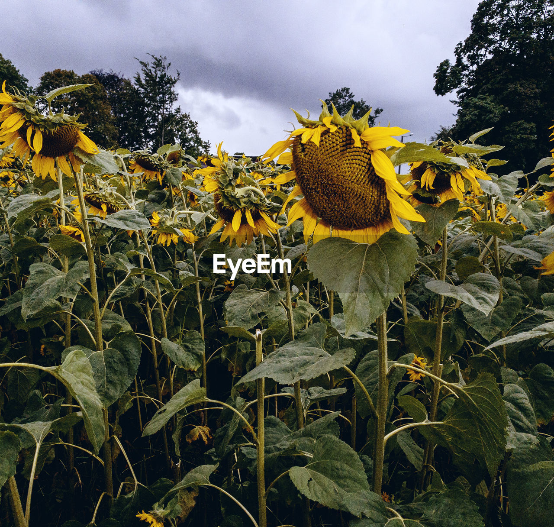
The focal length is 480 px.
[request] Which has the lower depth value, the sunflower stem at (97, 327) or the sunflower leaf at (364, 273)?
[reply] The sunflower leaf
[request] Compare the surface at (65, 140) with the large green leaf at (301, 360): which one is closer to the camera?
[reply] The large green leaf at (301, 360)
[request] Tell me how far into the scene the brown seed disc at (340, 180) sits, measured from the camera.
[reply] 77.2 centimetres
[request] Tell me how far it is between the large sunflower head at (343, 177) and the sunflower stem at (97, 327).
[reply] 70.2 centimetres
